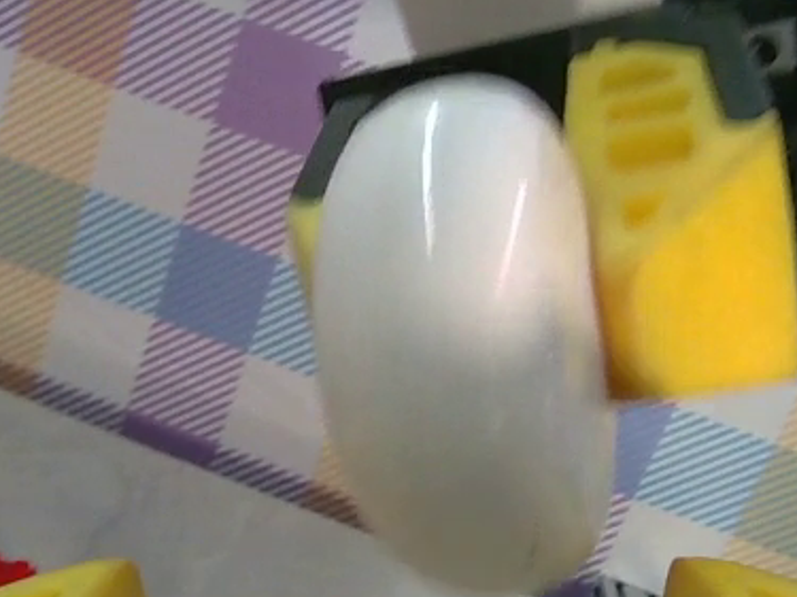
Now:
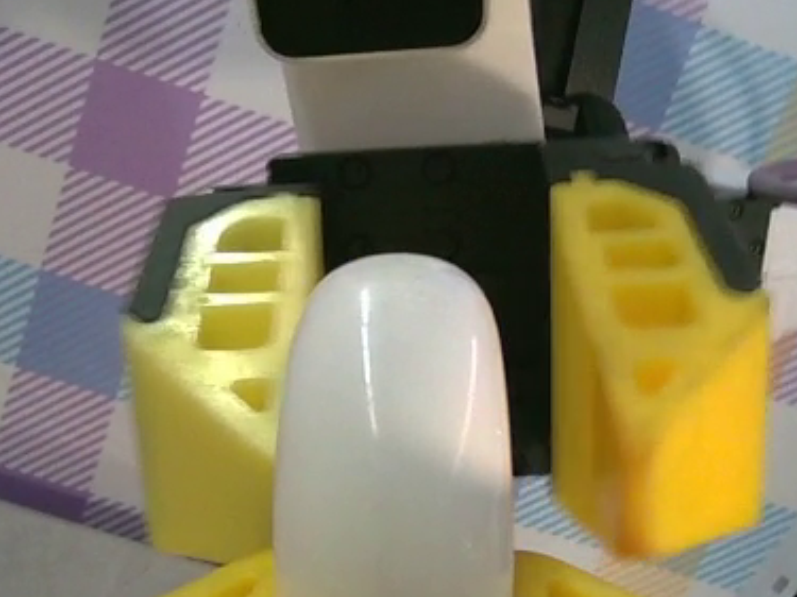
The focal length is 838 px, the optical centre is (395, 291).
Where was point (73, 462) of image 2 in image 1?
[205, 411]
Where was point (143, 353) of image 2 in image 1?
moved
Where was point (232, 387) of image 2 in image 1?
moved
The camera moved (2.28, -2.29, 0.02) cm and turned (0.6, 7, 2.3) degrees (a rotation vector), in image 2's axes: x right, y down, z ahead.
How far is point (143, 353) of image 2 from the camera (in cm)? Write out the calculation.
Same point in image 1: it moved, so can't triangulate
Depth ≈ 10.6 cm
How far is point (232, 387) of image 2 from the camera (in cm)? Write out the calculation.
Same point in image 1: it moved, so can't triangulate
Depth ≈ 9.9 cm
